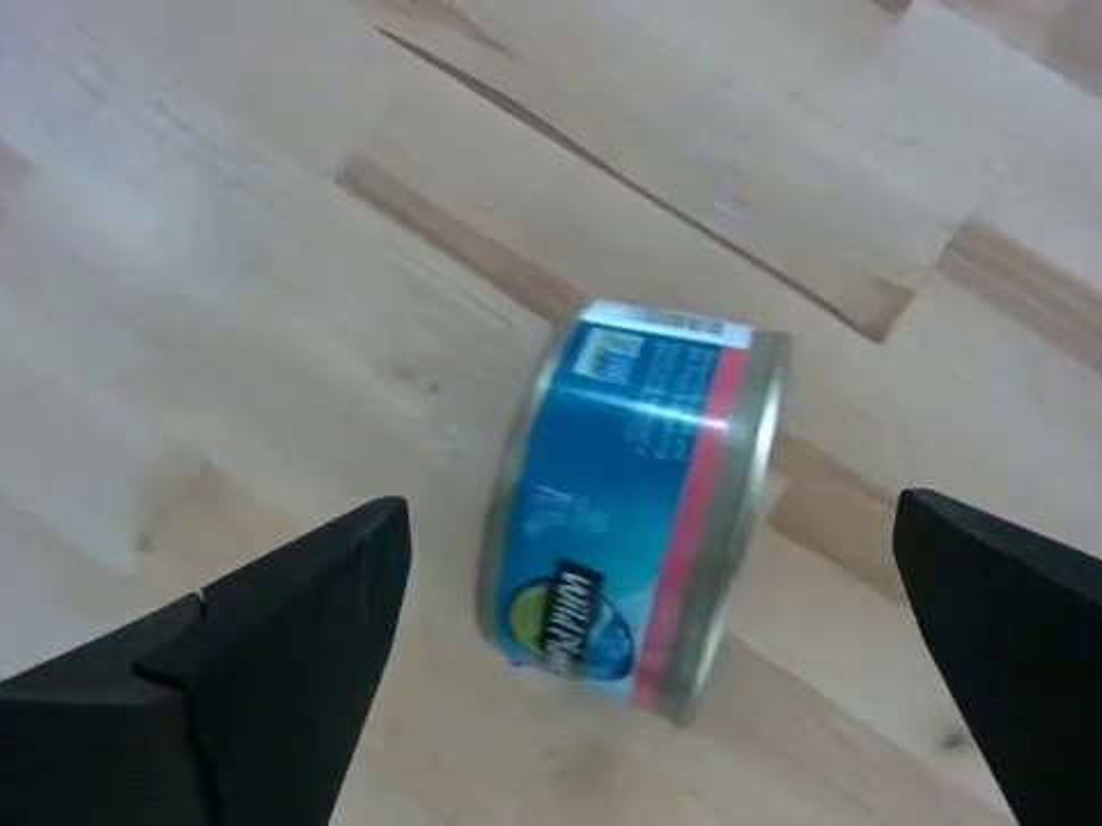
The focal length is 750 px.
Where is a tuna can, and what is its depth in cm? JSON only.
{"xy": [632, 478], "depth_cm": 12.7}
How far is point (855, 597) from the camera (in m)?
0.201
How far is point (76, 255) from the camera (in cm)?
22.2
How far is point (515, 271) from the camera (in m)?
0.210
